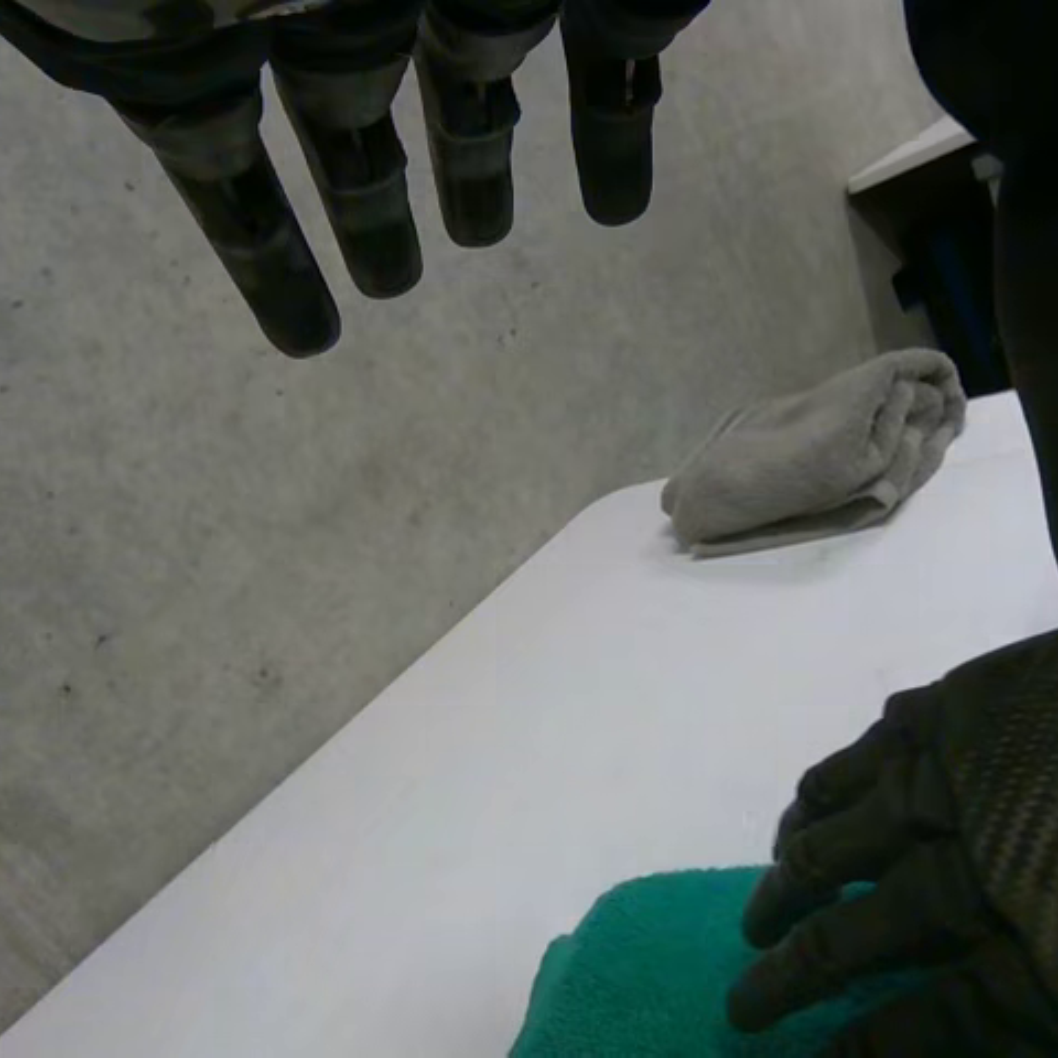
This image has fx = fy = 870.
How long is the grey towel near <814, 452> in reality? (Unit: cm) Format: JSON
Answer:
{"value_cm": 24.0}
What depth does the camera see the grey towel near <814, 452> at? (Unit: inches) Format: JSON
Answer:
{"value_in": 23.1}
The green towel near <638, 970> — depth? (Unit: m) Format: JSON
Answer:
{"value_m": 0.277}
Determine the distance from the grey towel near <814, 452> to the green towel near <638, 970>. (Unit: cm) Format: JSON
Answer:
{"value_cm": 38.5}
